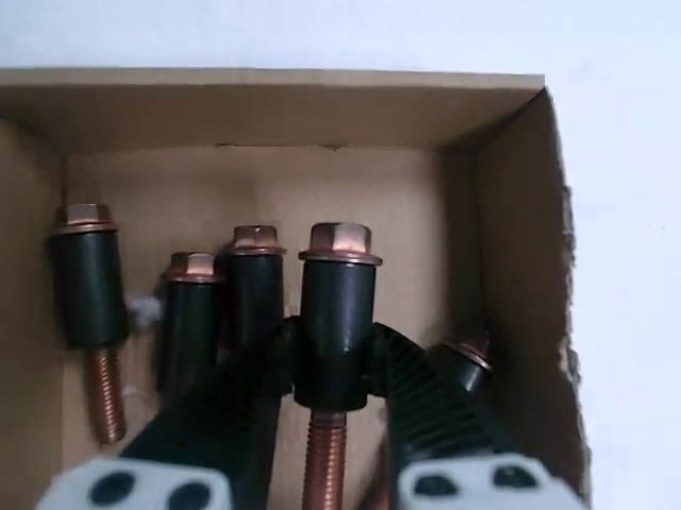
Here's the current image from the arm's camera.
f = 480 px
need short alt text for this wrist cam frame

Gripper picking a sleeved bolt from a cardboard box

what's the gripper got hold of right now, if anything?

a copper bolt with a black sleeve

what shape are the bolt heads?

hexagonal, with a flange

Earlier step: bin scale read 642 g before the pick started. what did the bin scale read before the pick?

642 g

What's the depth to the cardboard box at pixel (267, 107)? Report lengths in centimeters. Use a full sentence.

The cardboard box at pixel (267, 107) appears at a camera distance of 14.4 centimeters.

